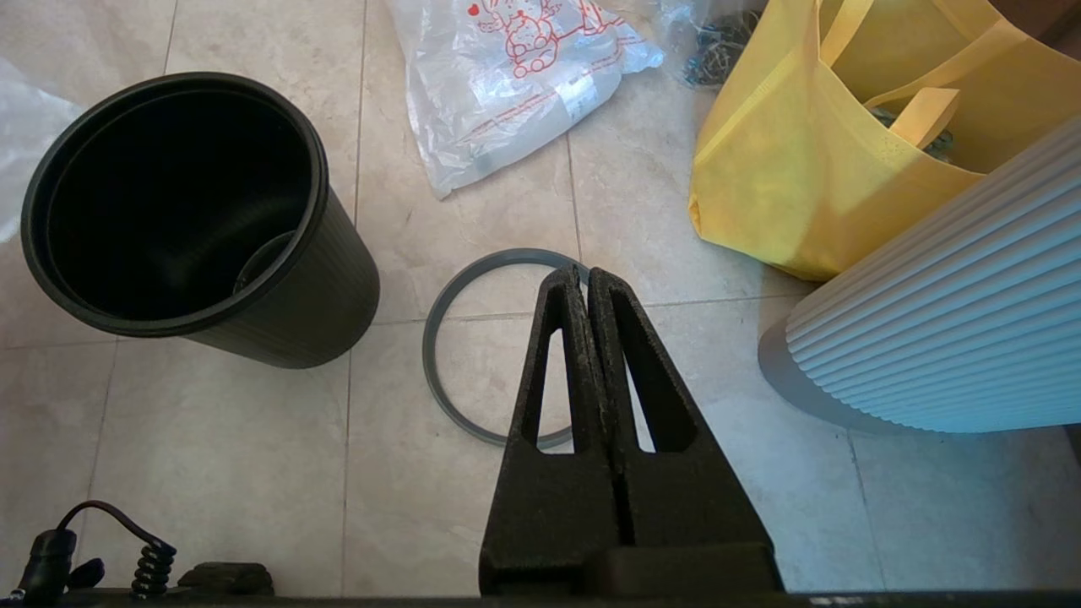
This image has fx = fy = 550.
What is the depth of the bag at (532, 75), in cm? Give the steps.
True size: about 34.9 cm
Edges: (408, 100), (660, 51)
Size in pixels = sqrt((660 - 408)^2 + (100 - 51)^2) = 257 px
Depth = focal length * true size / size in pixels = 550 * 34.9 / 257 = 74.7 cm
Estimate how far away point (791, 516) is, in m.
0.62
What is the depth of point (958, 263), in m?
0.36
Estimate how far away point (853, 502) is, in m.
0.64
